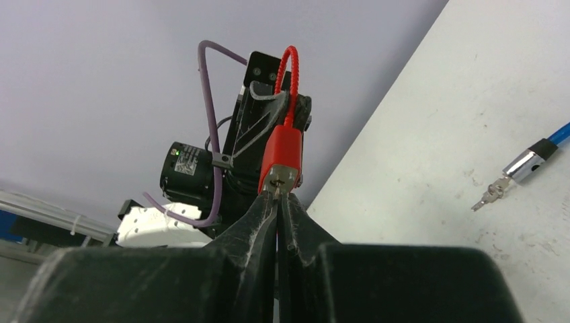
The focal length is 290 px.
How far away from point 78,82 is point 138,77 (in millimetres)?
127

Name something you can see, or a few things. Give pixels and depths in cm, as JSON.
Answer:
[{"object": "keyhole", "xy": [279, 182], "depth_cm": 15.4}]

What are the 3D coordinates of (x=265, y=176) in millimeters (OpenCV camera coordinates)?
(-9, 8, 155)

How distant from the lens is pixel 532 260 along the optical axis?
1.105 feet

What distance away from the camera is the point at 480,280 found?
3.2 centimetres

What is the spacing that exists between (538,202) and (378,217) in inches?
10.60

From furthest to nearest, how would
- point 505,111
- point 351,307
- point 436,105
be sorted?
point 436,105 > point 505,111 > point 351,307

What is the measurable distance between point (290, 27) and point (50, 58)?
0.52 meters

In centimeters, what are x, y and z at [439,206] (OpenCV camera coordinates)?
(25.7, 7.4, 47.4)

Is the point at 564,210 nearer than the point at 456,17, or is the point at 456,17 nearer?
the point at 564,210

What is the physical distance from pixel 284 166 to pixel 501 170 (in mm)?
405

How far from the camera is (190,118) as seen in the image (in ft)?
2.35

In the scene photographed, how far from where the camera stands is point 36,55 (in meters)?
0.60

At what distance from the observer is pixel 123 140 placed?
2.326 feet

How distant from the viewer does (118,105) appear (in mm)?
675

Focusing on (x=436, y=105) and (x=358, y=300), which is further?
(x=436, y=105)

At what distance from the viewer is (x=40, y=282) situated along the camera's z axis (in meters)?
0.03

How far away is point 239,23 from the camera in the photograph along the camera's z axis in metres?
0.65
